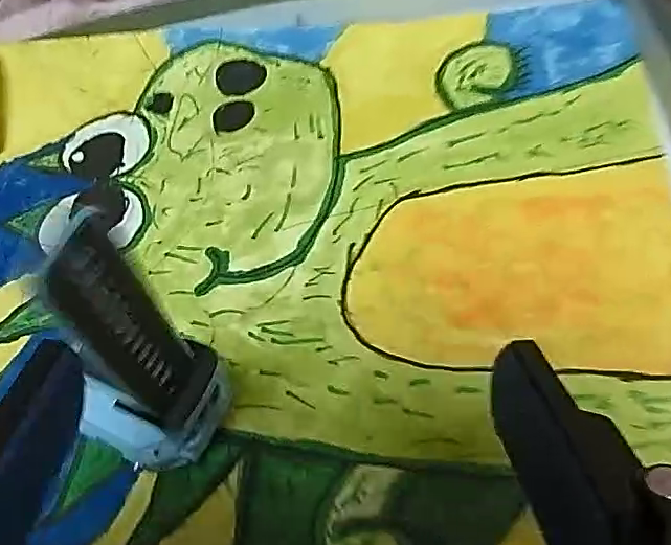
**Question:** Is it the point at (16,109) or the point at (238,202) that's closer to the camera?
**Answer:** The point at (238,202).

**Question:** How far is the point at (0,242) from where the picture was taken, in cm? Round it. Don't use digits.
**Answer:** Twenty-seven centimetres.

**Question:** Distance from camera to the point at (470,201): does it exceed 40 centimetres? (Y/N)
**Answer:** N.

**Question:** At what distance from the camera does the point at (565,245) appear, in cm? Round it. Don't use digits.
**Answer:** Twenty centimetres.

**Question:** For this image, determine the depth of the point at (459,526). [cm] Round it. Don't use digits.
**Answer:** Sixteen centimetres.

